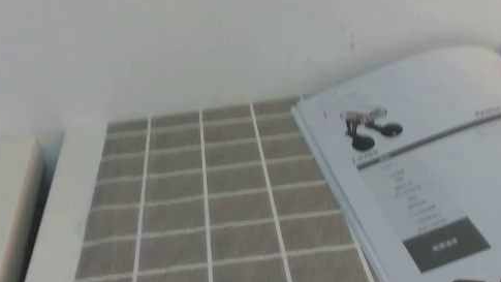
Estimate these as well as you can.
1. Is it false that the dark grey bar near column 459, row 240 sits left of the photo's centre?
Yes
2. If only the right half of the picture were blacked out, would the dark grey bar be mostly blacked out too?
Yes
